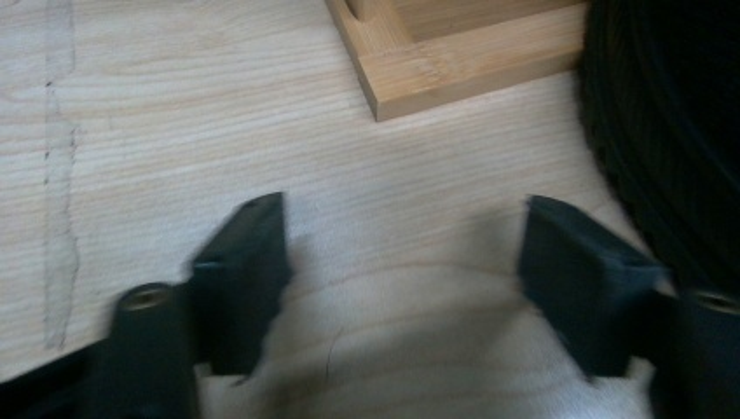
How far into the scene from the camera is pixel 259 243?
72 mm

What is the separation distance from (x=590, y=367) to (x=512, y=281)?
0.038m

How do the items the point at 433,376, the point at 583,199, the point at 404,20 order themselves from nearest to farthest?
the point at 433,376
the point at 583,199
the point at 404,20

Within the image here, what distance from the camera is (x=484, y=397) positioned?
0.092 metres

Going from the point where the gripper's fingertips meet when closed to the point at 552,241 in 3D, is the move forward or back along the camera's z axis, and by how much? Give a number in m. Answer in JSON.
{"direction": "back", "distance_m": 0.036}

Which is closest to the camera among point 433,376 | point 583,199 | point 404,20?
point 433,376

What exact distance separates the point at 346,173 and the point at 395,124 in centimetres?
2.4

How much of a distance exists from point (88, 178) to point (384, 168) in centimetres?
9.2

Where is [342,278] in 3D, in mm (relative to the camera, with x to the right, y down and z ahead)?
(-7, 19, 104)

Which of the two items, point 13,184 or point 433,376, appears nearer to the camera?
point 433,376

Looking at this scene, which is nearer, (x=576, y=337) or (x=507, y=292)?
(x=576, y=337)

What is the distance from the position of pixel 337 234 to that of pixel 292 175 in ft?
0.080

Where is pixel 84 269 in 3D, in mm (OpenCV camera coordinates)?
(-79, 17, 104)

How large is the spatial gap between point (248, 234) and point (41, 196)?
0.284 ft

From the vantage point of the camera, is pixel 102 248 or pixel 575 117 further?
pixel 575 117

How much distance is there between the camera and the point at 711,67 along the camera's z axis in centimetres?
9.7

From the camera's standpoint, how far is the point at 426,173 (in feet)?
0.386

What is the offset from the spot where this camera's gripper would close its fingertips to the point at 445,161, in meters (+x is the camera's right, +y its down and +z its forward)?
(0.014, -0.023, 0.006)

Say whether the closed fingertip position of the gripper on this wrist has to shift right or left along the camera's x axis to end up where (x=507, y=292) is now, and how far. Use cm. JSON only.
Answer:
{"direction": "right", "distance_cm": 2.8}

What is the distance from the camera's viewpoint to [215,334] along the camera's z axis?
65 millimetres

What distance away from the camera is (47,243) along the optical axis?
107 millimetres

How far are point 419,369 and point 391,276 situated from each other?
0.080ft

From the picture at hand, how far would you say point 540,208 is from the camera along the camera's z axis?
8.3 cm

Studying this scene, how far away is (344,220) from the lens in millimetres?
111

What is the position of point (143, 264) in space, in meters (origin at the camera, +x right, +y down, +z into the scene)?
(-0.063, 0.015, 0.105)

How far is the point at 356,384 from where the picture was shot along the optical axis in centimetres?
9.3

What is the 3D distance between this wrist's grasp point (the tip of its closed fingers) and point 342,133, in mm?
39
